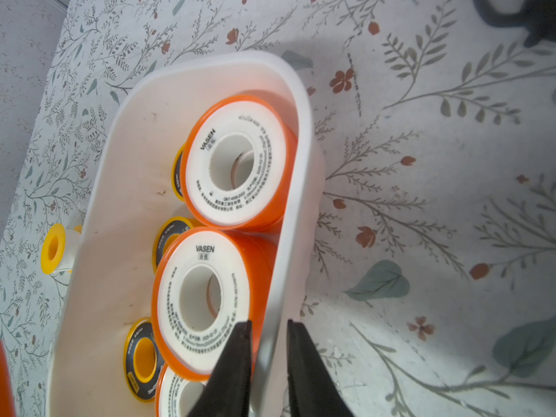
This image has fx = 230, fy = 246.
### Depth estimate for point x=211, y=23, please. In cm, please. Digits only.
23.8

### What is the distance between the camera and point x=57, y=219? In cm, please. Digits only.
33.7

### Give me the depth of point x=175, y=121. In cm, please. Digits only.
17.9

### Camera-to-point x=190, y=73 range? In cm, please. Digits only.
14.1

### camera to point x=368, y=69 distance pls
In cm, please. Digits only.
15.6

